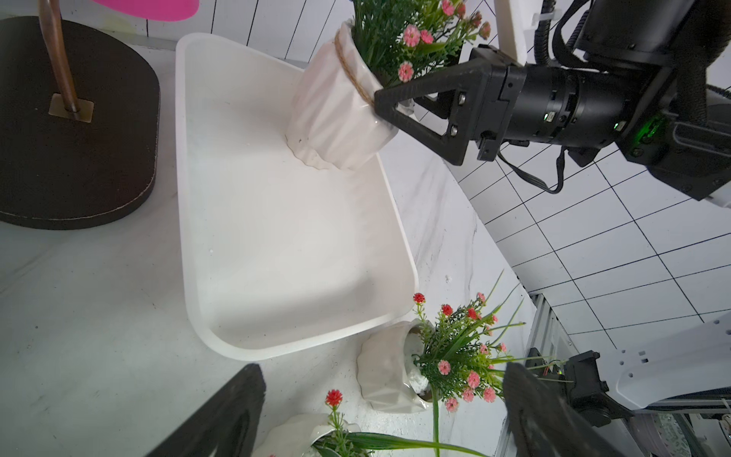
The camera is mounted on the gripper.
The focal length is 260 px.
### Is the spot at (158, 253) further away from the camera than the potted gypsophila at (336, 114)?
yes

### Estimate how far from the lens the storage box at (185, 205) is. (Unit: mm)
~209 mm

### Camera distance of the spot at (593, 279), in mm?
~618 mm

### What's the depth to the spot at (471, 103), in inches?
~7.0 in

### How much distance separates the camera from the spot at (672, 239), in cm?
~51.0 cm

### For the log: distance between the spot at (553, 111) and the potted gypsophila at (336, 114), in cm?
~17.2 cm

